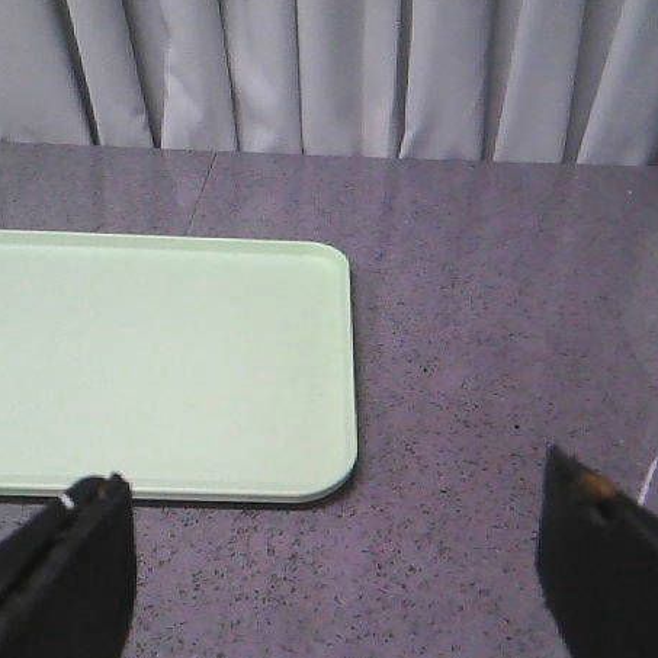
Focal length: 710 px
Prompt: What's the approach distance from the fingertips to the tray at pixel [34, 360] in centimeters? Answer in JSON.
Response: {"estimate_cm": 31.8}

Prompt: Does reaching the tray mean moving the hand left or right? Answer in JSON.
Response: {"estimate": "left"}

